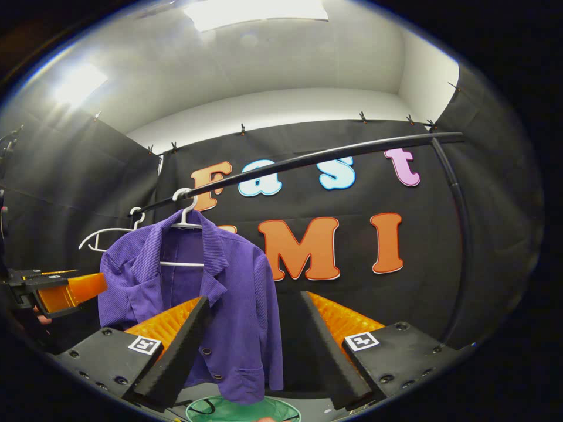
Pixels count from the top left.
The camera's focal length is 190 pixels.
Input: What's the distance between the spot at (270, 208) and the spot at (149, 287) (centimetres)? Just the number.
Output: 71.0
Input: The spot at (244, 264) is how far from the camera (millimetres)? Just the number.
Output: 392
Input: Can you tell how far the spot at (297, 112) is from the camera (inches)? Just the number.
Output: 57.3
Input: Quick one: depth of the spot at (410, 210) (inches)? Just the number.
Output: 32.0
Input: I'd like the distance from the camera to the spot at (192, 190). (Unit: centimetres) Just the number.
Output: 39.9
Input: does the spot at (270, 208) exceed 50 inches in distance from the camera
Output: No.
